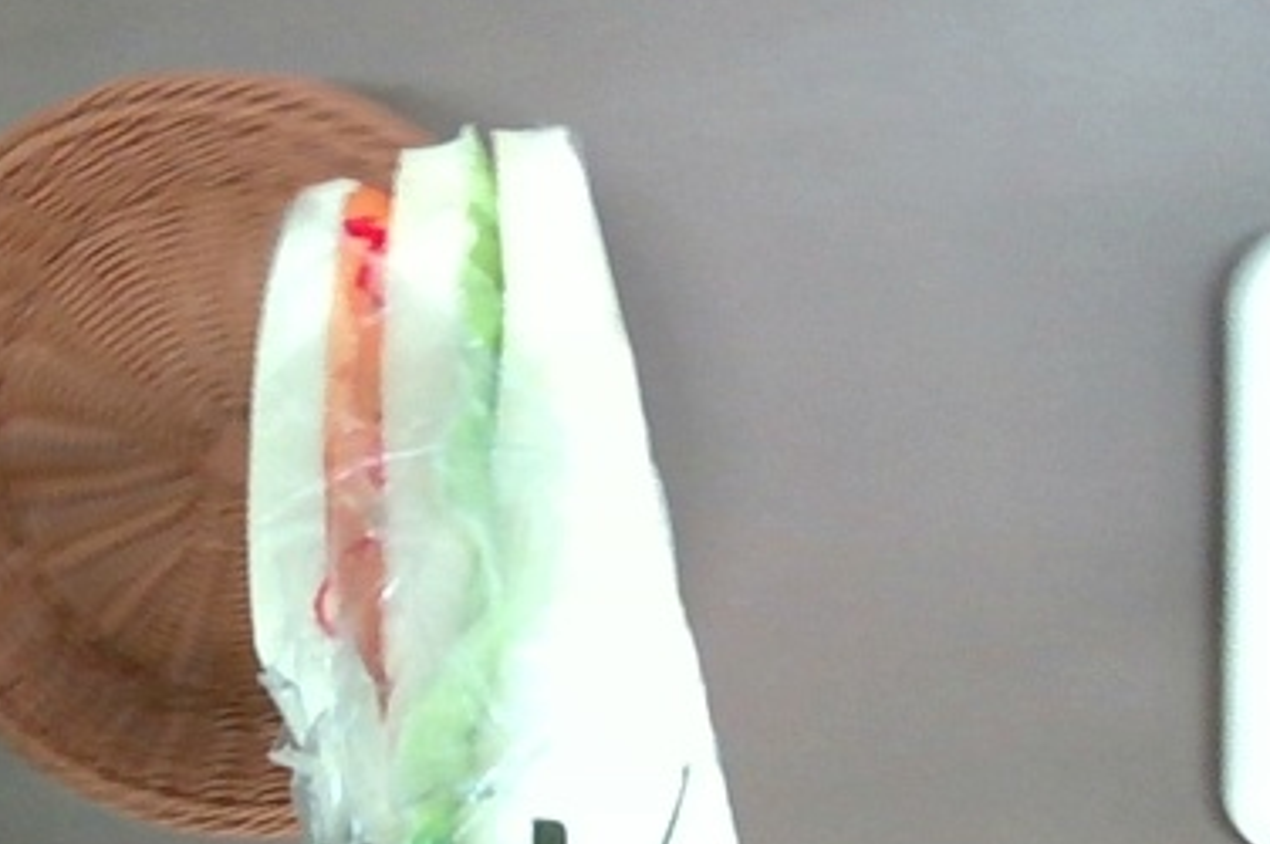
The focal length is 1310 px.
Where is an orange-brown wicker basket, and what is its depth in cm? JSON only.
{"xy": [59, 339], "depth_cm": 53.0}
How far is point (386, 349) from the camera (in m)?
0.169
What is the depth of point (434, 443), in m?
0.158
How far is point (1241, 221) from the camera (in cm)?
50.0
